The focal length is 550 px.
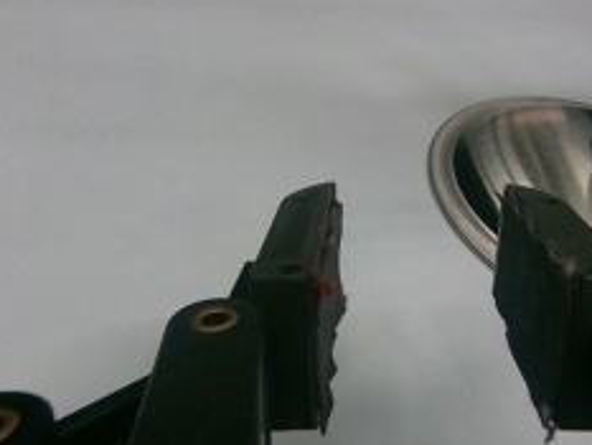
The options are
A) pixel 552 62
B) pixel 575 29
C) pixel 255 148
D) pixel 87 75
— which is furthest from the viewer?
pixel 575 29

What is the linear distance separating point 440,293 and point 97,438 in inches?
4.76

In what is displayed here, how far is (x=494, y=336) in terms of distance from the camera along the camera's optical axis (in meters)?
0.156

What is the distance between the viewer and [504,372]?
0.147 m

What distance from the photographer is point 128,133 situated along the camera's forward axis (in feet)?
0.712

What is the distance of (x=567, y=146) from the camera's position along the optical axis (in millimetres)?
222

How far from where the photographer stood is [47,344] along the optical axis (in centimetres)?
14.8

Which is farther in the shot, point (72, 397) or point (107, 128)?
point (107, 128)

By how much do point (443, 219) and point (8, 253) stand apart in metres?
0.137

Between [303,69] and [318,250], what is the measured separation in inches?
7.81

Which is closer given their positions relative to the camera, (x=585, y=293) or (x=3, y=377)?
(x=585, y=293)

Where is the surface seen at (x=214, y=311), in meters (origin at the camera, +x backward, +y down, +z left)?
(-0.074, 0.012, 0.010)

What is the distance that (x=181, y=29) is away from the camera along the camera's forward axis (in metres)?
0.286

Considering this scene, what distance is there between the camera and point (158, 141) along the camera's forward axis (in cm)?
21.5

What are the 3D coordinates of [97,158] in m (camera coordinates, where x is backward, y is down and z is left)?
(-0.205, -0.023, 0.069)

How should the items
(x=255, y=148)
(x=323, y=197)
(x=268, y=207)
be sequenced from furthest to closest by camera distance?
(x=255, y=148) > (x=268, y=207) > (x=323, y=197)

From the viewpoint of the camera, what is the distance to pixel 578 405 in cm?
7.2

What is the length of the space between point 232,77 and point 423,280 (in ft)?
0.449

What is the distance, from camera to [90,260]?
0.169m

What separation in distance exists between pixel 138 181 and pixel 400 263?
0.306ft

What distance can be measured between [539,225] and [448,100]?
187 millimetres

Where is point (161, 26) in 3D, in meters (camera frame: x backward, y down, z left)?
(-0.287, -0.099, 0.067)

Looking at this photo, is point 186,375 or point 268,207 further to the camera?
point 268,207
